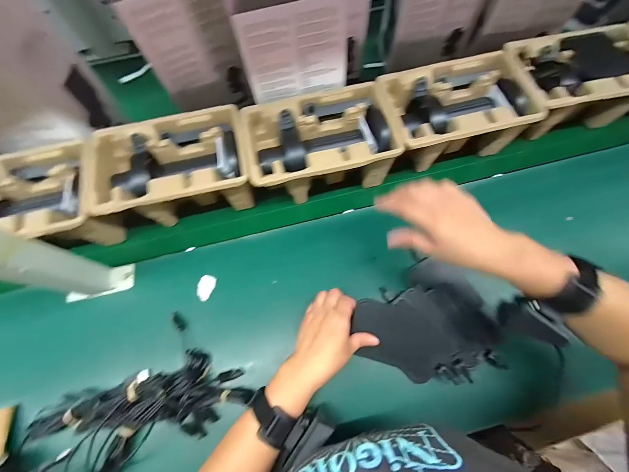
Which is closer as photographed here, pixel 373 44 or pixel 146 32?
pixel 146 32

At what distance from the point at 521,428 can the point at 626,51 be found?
2.112 ft

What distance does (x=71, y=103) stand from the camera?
0.42 meters

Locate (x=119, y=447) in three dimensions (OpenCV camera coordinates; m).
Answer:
(-0.247, 0.269, 0.356)

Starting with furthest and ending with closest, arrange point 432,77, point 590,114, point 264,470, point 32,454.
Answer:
point 590,114 → point 432,77 → point 32,454 → point 264,470

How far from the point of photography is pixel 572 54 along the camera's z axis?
483mm

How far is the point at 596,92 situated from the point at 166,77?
0.70 metres

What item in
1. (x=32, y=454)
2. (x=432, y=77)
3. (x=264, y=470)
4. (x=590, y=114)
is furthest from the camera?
(x=590, y=114)

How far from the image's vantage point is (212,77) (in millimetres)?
499

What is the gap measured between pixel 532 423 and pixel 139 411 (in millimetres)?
488

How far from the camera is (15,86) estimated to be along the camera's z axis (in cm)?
35.8

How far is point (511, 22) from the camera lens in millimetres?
513

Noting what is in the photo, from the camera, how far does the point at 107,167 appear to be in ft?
1.44

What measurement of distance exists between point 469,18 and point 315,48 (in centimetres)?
32.7

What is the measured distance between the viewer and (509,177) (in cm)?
101.9

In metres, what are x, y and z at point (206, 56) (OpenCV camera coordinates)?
(-0.181, -0.301, 0.470)

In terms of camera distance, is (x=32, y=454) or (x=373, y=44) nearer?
(x=32, y=454)

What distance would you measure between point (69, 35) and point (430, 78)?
29.88 inches

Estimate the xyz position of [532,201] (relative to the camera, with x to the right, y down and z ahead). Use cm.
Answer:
(72.3, -11.3, 92.8)

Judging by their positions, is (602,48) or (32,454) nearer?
(32,454)

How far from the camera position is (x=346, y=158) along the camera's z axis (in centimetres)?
41.2

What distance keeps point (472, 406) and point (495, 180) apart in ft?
3.10

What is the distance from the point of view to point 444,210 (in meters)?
0.31
